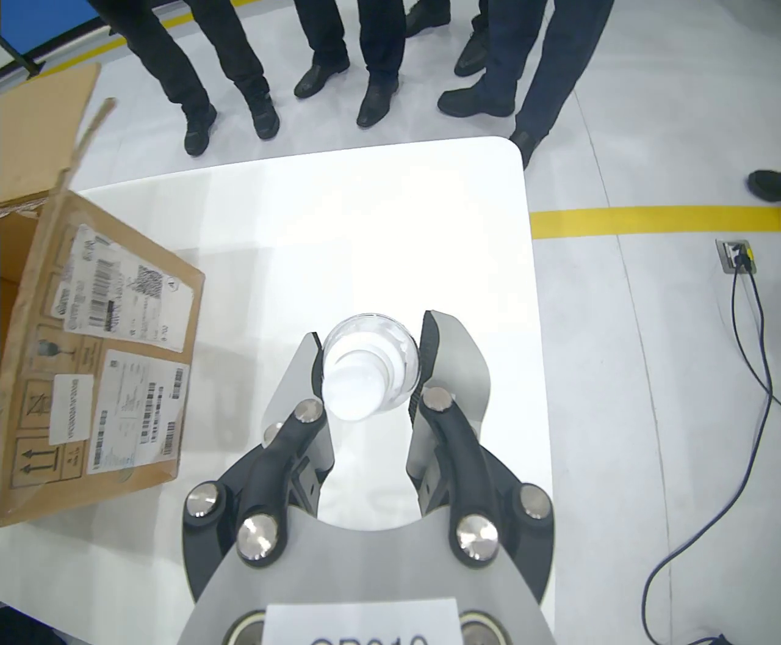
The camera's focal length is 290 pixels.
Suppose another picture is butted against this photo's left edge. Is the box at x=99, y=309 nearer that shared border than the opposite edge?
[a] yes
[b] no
a
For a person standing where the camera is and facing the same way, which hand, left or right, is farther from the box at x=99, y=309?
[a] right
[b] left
a
